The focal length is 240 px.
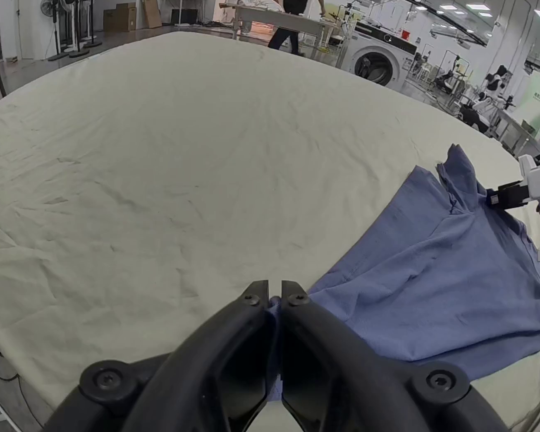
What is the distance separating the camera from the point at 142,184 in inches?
9.11

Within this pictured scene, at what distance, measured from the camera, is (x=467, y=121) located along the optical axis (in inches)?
128.55

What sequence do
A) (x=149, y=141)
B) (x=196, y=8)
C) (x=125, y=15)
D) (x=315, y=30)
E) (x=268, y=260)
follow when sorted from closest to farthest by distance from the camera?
(x=268, y=260) < (x=149, y=141) < (x=315, y=30) < (x=125, y=15) < (x=196, y=8)

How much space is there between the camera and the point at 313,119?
424mm

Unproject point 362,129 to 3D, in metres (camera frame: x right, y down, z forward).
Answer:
(0.198, -0.179, 0.448)

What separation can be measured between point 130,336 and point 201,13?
673.4 cm

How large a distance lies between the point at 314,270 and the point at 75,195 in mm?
259

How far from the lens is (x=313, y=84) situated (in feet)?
1.91

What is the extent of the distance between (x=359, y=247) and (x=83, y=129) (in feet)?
1.33

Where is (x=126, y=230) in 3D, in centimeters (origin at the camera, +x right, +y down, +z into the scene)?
(-13.3, 1.7, 19.3)

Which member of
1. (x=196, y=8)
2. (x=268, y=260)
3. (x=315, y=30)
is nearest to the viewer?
(x=268, y=260)

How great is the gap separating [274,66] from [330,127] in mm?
390

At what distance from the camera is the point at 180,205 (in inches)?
8.97

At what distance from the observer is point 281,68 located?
0.64 metres

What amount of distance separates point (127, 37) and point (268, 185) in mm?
4649

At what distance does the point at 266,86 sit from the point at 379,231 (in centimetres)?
41.9

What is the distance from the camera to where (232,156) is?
0.972ft

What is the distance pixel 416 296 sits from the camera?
0.21 metres

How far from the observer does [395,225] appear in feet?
0.90

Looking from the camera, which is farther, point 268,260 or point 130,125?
point 130,125

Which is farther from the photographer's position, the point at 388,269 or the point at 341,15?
the point at 341,15

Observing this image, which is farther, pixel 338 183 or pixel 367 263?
pixel 338 183

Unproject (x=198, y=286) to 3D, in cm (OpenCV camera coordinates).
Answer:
(-5.8, 5.8, 18.2)
